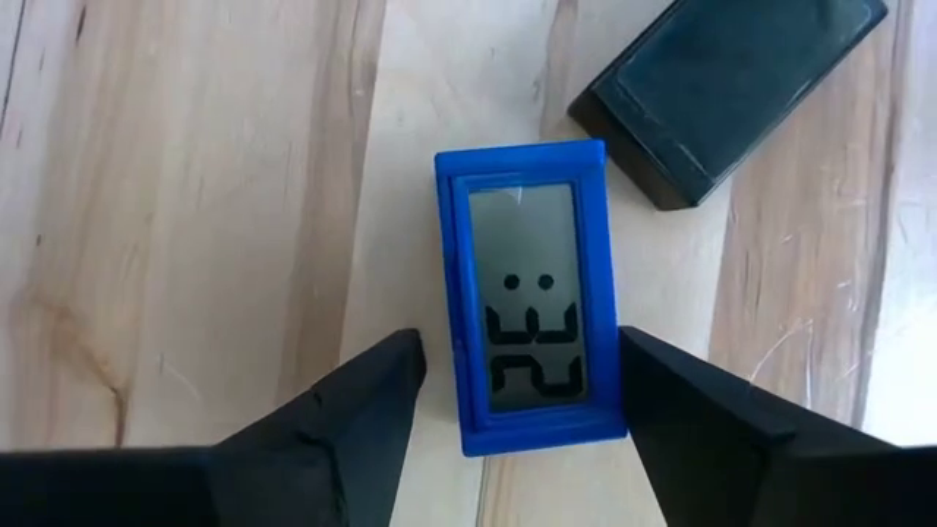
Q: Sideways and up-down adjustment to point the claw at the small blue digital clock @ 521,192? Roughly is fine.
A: Left: 0.00 m, up: 0.04 m
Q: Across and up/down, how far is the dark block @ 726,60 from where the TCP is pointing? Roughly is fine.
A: Right: 0.03 m, up: 0.06 m
